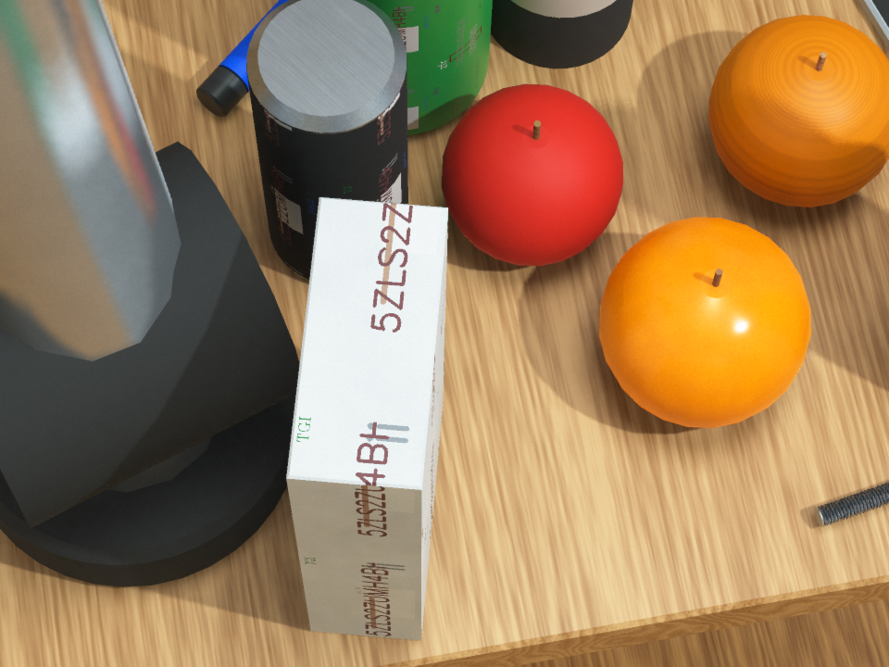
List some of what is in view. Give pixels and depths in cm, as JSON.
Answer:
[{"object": "can", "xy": [326, 114], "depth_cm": 76.9}]

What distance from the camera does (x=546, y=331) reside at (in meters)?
0.886

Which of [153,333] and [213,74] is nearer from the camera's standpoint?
[153,333]

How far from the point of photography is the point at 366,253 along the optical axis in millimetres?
711

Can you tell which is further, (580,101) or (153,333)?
(580,101)

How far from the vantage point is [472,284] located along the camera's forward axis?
893 mm

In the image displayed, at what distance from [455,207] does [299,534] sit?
0.176 metres

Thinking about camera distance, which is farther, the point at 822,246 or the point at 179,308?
the point at 822,246

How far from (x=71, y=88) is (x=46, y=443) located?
13.0 centimetres

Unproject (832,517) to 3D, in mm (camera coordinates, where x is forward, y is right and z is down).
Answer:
(850, 139, 66)

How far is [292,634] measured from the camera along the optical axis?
0.841 meters

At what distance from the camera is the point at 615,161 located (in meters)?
0.861

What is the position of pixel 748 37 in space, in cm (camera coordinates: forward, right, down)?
(87.6, 11.3, -11.0)

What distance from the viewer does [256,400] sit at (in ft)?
2.534

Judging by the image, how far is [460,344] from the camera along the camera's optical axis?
0.883 meters

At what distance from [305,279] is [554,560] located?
14.4cm

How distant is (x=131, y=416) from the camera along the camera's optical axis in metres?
0.747

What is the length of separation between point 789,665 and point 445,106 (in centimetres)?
83.2
